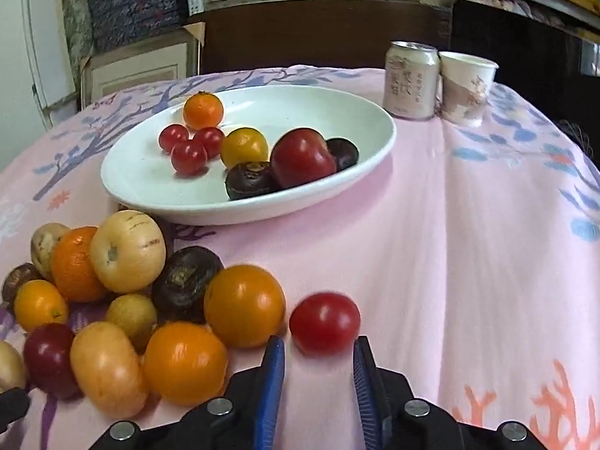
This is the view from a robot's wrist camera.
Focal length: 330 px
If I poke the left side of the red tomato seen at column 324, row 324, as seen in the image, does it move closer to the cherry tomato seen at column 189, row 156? no
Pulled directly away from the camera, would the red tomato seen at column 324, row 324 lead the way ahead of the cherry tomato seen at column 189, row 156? no
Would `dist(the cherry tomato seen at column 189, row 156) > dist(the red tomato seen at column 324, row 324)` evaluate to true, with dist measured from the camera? yes
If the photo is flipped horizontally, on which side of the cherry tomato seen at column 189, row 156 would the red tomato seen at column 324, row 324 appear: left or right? left
